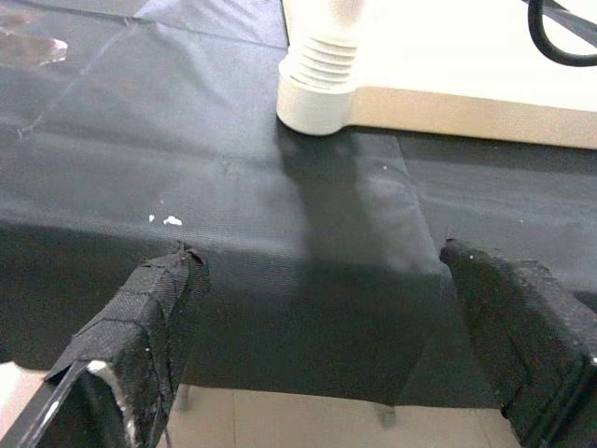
Looking through the camera, the spot at pixel x=302, y=88 is about 10.5 in away.
As for the spot at pixel x=316, y=227 and the spot at pixel x=83, y=108, the farther away is the spot at pixel x=83, y=108.
The spot at pixel x=279, y=93 has a depth from the camera of 11.6 in.
Between the spot at pixel x=499, y=142 and the spot at pixel x=279, y=93, the distance is 8.0 in.
Of the spot at pixel x=499, y=142 and the spot at pixel x=261, y=34, nearest the camera position is the spot at pixel x=499, y=142.
The z-distance from the camera to the spot at pixel x=150, y=165 is 9.6 in.
